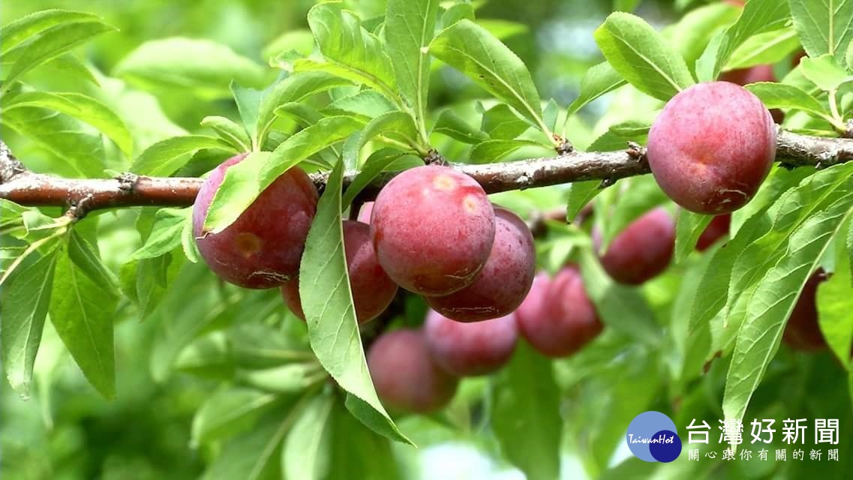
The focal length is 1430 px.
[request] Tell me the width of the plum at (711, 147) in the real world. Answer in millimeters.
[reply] The plum at (711, 147): about 50 mm.
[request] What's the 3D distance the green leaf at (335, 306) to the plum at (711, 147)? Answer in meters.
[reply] About 0.151 m apart.
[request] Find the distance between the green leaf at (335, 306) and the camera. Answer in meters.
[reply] 0.526 m.
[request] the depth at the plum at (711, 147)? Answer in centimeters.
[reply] 52.8 cm, roughly.
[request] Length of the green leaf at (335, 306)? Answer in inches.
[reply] Approximately 3.9 in.
